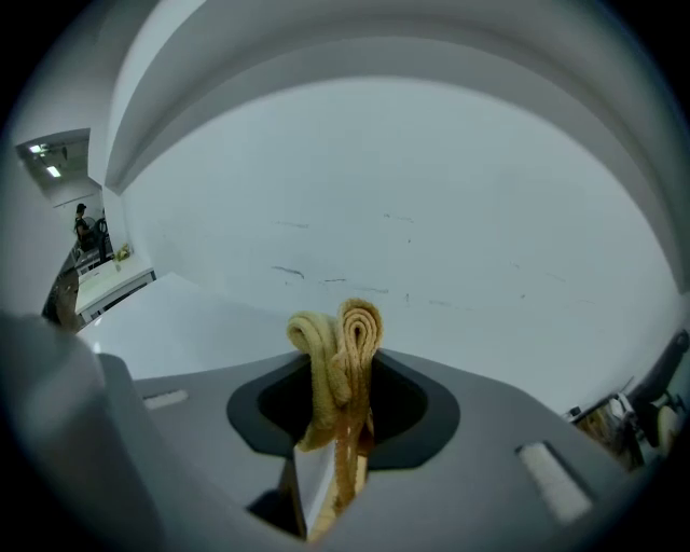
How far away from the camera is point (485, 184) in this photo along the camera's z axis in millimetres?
171

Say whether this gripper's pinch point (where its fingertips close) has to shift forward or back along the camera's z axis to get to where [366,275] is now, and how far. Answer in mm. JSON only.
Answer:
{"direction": "forward", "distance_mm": 173}

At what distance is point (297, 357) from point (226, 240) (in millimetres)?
391

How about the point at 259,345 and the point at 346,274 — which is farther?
the point at 259,345

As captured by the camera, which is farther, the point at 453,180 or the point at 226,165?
the point at 226,165

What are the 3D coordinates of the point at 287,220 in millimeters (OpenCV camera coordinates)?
(-105, -93, 283)

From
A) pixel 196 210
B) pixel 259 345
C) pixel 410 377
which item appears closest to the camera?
pixel 410 377

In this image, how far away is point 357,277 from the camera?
28.6 centimetres

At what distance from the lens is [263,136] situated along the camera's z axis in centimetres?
23.1

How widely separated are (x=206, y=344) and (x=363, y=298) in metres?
0.594

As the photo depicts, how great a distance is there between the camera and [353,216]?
24.7cm

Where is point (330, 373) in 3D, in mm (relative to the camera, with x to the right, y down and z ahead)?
(-8, 62, 89)

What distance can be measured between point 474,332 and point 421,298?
0.469 feet

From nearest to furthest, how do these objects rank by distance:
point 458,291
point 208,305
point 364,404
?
1. point 364,404
2. point 458,291
3. point 208,305

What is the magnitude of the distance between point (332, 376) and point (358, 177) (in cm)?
24.5

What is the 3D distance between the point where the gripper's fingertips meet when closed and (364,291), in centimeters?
19.1

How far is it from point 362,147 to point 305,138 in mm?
97

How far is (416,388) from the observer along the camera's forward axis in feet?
0.206

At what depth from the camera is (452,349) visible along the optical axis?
0.938ft

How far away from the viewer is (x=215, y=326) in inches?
19.60

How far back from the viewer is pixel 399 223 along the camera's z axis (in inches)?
9.10

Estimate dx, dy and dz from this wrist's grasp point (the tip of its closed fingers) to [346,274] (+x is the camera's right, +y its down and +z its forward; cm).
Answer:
(1.1, -4.7, 18.3)

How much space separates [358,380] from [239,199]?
380 mm

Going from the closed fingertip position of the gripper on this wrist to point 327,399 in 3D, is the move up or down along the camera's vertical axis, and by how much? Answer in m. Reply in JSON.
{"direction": "down", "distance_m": 0.027}

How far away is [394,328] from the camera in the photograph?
30.5cm

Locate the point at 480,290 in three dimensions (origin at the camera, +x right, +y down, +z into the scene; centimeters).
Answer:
(22.9, 3.3, 22.7)

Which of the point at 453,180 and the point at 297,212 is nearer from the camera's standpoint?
the point at 453,180
